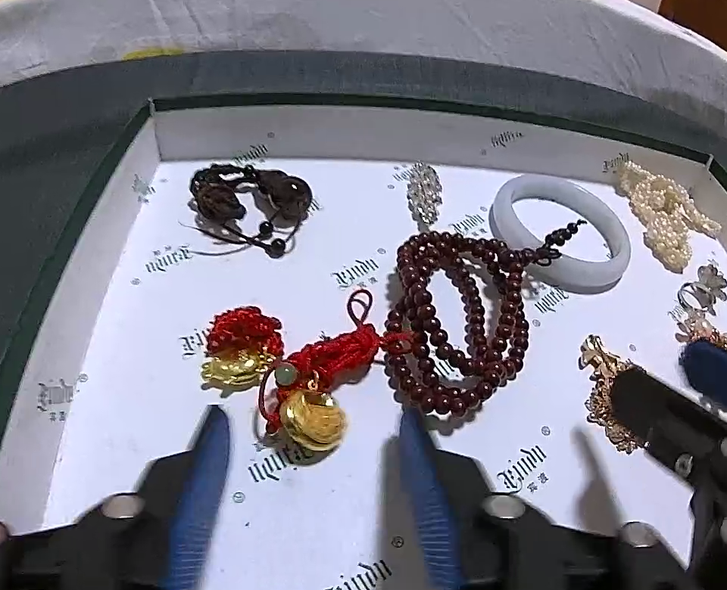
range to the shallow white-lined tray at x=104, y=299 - 151 mm.
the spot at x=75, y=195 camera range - 194 mm.
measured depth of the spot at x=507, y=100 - 329 mm.
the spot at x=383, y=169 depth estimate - 218 mm.
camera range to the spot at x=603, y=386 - 149 mm.
